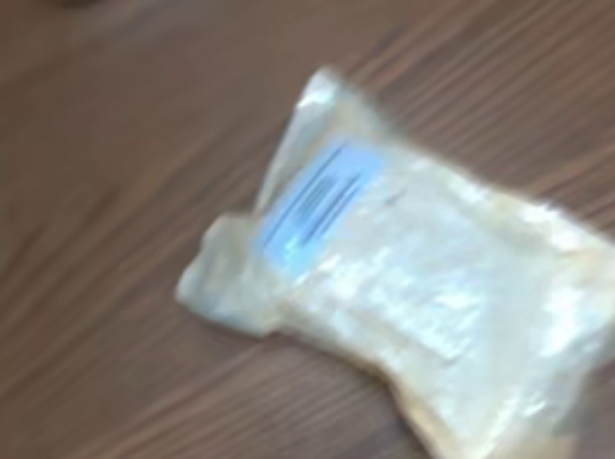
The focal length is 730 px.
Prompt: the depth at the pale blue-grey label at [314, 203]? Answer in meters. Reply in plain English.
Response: The z-distance from the camera to the pale blue-grey label at [314, 203] is 0.361m.

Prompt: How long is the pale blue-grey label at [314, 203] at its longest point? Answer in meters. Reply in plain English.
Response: Measured along its longest side, the pale blue-grey label at [314, 203] is about 0.078m.

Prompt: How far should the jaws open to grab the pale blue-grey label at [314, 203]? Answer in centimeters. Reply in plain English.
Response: The pale blue-grey label at [314, 203] is roughly 3.2cm across.

